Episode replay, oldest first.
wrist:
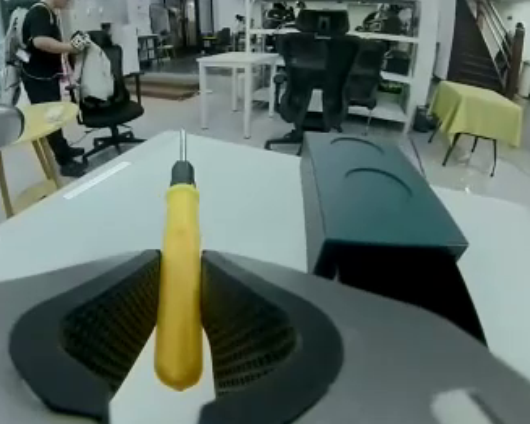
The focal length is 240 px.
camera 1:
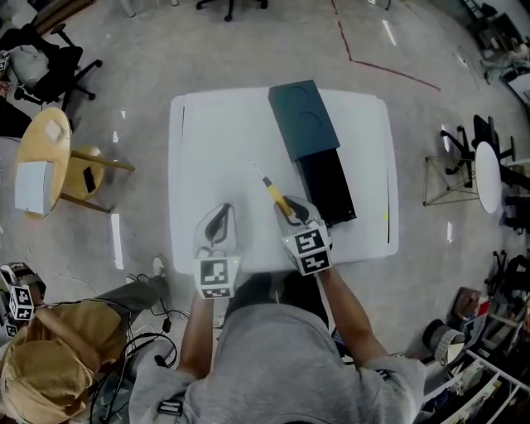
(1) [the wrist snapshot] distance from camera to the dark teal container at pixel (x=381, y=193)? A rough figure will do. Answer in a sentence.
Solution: I'd say 29 centimetres.
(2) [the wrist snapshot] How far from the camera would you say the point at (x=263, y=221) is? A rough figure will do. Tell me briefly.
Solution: Looks like 34 centimetres.
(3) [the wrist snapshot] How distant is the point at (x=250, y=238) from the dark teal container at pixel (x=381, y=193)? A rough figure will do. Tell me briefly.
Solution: Straight line: 16 centimetres.
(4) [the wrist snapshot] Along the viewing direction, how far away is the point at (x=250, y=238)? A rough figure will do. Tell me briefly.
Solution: Looks like 32 centimetres.
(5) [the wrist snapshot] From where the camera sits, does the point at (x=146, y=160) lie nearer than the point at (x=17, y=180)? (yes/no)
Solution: Yes.
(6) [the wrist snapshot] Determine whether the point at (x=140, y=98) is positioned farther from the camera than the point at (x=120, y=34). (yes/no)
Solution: No.
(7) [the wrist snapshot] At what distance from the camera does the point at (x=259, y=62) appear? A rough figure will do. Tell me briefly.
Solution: 208 centimetres, roughly.
